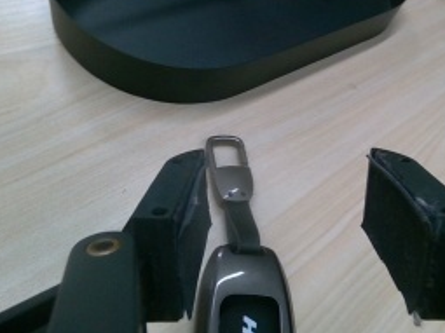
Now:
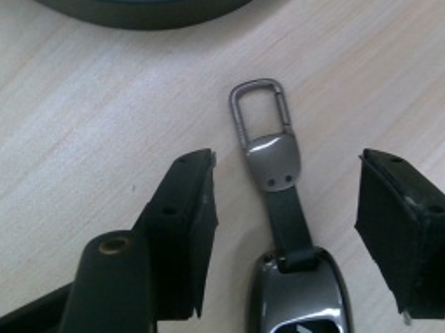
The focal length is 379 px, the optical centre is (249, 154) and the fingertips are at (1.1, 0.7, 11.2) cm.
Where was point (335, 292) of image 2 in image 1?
[277, 278]
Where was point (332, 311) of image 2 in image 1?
[273, 289]
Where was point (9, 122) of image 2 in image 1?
[47, 133]
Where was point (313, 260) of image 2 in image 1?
[260, 251]
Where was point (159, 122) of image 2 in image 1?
[154, 152]
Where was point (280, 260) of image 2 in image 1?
[232, 246]
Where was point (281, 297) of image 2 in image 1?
[231, 273]
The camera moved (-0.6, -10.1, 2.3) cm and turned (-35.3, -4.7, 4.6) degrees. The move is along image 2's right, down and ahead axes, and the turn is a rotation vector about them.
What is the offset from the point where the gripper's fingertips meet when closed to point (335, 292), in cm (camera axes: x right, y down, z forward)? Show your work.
Same point in image 1: (277, 278)
Lens distortion: small
With the camera's turn undone = (277, 278) rotated by (35.3, 4.7, -4.6) degrees = (310, 33)
Shift in y = 33 - 292 = -259 px
Pixels from centre = 33 - 154 = -121 px
Depth = (focal length * move down - pixels from centre * move ahead) / shift = (379 * (-10.1) - (-121) * 2.3) / (-259) = (-3827.9 - (-278.3)) / (-259) = -3549.6 / (-259) = 13.7 cm
Right of the camera = (x - centre x) * depth / focal length = (335 - 249) * 13.7 / 379 = 3.1 cm
Down from the camera = (y - centre y) * depth / focal length = (292 - 154) * 13.7 / 379 = 5.0 cm
Offset = (right, down, depth) - fingertips = (3.1, 5.0, 13.7) - (1.1, 0.7, 11.2) = (2.0, 4.3, 2.5) cm
If I closed now, would that point be between the fingertips? no
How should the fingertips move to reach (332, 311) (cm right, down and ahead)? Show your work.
Same point in image 1: (273, 289)
Lens distortion: small
With the camera's turn undone = (273, 289) rotated by (35.3, 4.7, -4.6) degrees = (306, 44)
Shift in y = 44 - 311 = -267 px
Pixels from centre = 44 - 154 = -110 px
Depth = (focal length * move down - pixels from centre * move ahead) / shift = (379 * (-10.1) - (-110) * 2.3) / (-267) = (-3827.9 - (-253)) / (-267) = -3574.9 / (-267) = 13.4 cm
Right of the camera = (x - centre x) * depth / focal length = (332 - 249) * 13.4 / 379 = 2.9 cm
Down from the camera = (y - centre y) * depth / focal length = (311 - 154) * 13.4 / 379 = 5.6 cm
Offset = (right, down, depth) - fingertips = (2.9, 5.6, 13.4) - (1.1, 0.7, 11.2) = (1.8, 4.9, 2.2) cm
If I closed now, would that point be between the fingertips? no
